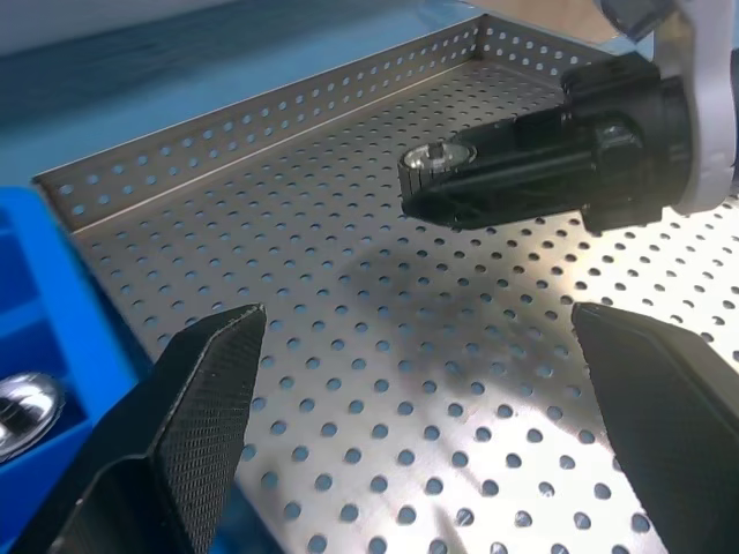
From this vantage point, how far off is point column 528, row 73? about 421 millimetres
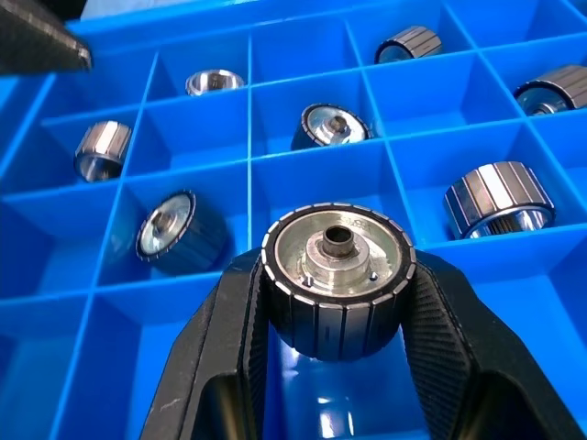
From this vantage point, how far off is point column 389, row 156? about 136 millimetres
